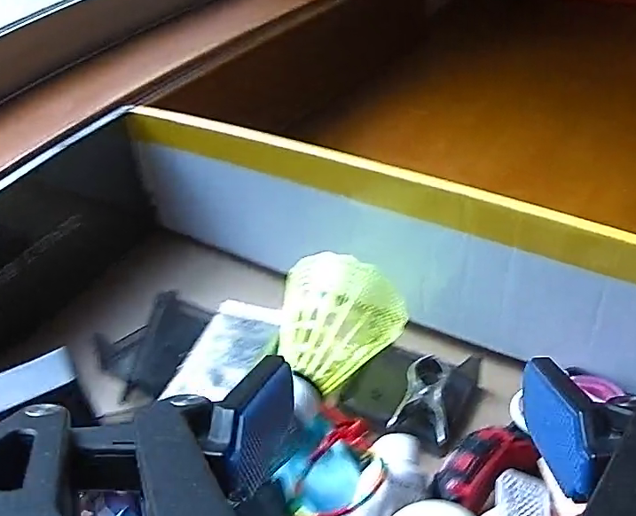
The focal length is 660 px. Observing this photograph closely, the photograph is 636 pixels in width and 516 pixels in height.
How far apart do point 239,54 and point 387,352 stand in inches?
10.88

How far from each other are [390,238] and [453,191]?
50mm

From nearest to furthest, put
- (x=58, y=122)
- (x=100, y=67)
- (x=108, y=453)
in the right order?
1. (x=108, y=453)
2. (x=58, y=122)
3. (x=100, y=67)

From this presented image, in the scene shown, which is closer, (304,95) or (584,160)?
(584,160)

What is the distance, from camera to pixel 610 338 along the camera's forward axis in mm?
302

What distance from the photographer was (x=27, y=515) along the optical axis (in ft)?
0.23

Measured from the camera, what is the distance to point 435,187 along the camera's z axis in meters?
0.32

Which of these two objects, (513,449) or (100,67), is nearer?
(513,449)

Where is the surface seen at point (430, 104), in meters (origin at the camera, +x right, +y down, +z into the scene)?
(0.104, -0.144, 0.605)

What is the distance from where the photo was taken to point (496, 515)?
22.3 centimetres

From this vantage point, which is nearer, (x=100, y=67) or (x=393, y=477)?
(x=393, y=477)

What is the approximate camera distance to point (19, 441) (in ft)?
0.29

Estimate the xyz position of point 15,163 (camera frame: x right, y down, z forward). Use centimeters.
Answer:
(-18.5, -5.3, 37.1)

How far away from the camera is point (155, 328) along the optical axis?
13.42 inches

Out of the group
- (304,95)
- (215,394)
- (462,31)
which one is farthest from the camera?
(462,31)

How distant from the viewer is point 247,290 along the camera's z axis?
1.353 ft

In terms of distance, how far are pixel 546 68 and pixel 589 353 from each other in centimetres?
44.4

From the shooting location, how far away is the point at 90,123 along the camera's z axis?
41.0 cm

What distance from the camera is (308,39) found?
1.878 ft

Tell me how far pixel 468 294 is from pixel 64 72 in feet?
1.14

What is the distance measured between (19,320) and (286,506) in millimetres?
229

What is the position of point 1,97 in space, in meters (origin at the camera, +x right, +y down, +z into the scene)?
(-0.240, -0.112, 0.445)

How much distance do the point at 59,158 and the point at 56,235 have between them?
48mm
